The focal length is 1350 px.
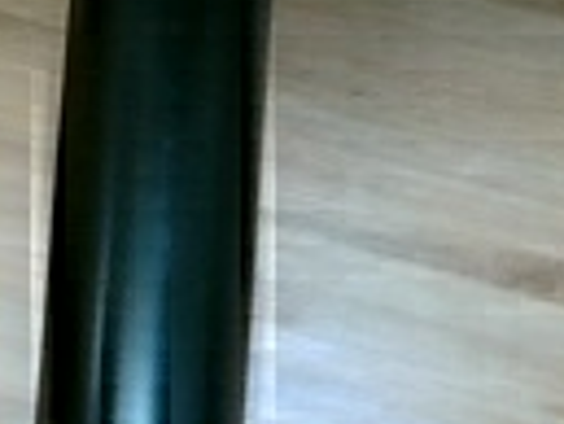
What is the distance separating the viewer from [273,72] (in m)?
0.208

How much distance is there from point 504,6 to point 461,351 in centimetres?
5.3

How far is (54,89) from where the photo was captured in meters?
0.209

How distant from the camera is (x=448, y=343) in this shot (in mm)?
207

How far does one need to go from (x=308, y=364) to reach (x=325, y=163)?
0.101ft

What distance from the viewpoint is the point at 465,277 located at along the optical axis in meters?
0.207

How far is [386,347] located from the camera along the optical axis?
20.6 cm

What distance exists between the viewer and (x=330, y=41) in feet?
0.684

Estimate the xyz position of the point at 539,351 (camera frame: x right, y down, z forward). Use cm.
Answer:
(3.8, 2.1, 20.7)

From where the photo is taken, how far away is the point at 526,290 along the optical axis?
0.208 metres

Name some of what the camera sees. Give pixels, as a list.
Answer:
- handle (146, 220)

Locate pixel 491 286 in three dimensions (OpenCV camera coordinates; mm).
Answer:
(32, 11, 208)

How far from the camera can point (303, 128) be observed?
208 millimetres
